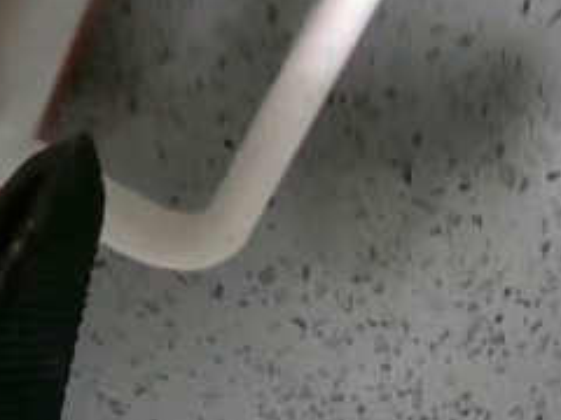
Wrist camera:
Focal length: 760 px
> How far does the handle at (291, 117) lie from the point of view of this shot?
Somewhere near 13.1 cm.
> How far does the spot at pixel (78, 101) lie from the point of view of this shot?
Somewhere near 18.6 cm.
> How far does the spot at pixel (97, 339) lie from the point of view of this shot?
Somewhere near 20.8 cm.
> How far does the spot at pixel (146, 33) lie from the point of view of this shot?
Somewhere near 17.7 cm.
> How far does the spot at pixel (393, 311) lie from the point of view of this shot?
Somewhere near 19.0 cm.
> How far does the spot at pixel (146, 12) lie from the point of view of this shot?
Somewhere near 17.5 cm.
